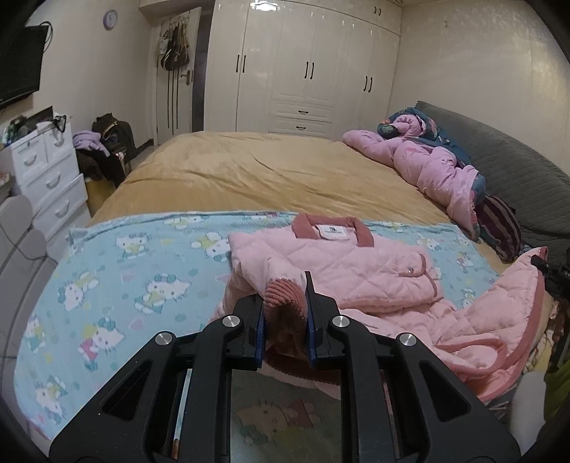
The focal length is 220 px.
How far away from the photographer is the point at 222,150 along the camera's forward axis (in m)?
1.18

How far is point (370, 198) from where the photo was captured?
88.6 cm

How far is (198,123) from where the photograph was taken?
91.67 inches

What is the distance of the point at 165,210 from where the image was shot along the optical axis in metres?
0.62

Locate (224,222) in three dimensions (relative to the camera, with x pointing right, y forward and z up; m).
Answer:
(-0.171, 0.603, 0.012)

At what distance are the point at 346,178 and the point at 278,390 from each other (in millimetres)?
979

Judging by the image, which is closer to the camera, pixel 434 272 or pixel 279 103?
pixel 434 272

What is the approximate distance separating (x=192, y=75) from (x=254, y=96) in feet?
2.74

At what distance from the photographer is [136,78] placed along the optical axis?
1825 millimetres

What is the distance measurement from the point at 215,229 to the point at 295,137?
1.30 meters

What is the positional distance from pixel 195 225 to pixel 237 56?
90.98 inches

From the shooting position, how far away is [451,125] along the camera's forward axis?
4.394ft

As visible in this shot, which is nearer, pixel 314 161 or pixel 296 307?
pixel 296 307

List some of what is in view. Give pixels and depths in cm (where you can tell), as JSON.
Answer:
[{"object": "grey headboard", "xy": [499, 153]}, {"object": "crumpled pink quilt", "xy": [428, 160], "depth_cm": 98.9}, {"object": "blue cat-print blanket", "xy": [124, 278], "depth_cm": 38.2}, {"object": "white wardrobe", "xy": [306, 64], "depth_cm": 203.8}, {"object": "ribbed dark-pink sleeve cuff", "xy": [285, 306], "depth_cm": 8.9}, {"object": "tan cover", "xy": [267, 171], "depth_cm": 96.8}]

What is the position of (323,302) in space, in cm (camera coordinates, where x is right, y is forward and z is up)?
(1.7, 9.2, -3.4)

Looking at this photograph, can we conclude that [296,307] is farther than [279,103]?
No

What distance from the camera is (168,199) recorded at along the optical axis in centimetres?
66.6

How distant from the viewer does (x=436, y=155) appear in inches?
37.42
